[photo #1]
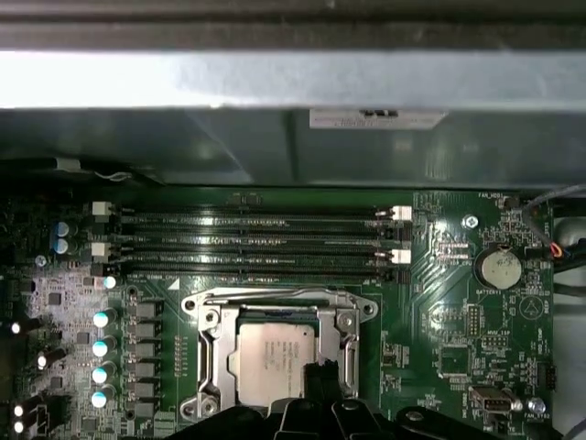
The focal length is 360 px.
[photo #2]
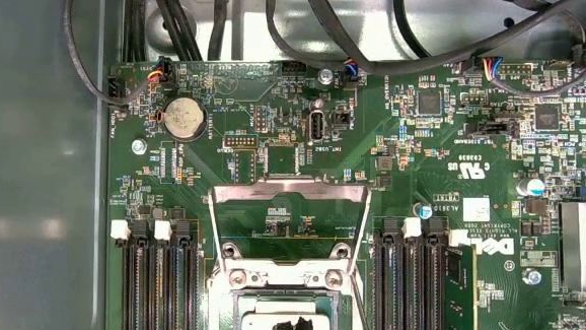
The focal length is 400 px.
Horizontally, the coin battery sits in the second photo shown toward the left.
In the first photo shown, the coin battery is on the right.
